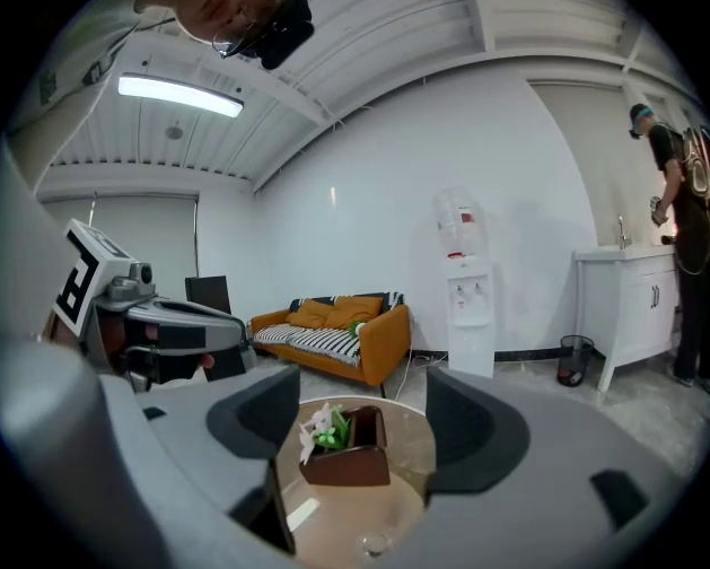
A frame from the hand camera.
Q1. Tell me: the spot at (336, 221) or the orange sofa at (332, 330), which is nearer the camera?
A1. orange sofa at (332, 330)

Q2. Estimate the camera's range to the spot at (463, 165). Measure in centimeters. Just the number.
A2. 110.2

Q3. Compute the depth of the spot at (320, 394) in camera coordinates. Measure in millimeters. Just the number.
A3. 1174

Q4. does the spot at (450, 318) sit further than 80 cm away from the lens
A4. yes

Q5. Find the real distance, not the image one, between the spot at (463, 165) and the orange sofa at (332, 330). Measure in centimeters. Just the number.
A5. 186.9

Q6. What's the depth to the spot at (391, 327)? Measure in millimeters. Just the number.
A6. 1210

